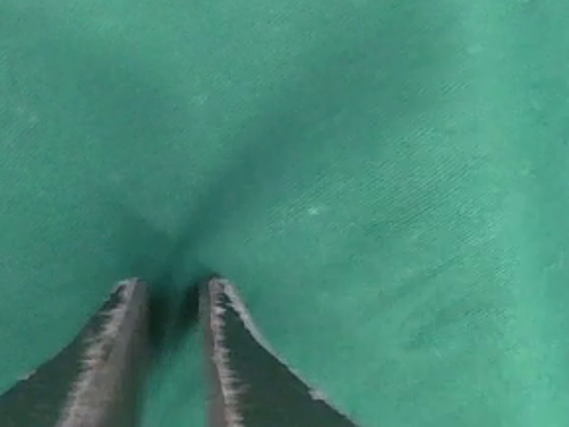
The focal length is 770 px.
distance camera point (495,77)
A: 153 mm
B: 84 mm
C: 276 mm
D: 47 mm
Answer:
A
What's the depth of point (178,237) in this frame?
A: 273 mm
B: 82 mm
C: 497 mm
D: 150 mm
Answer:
D
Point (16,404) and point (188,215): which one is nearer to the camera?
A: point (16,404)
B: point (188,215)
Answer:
A
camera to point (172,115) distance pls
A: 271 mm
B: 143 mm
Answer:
B
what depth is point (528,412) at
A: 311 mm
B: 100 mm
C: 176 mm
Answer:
C
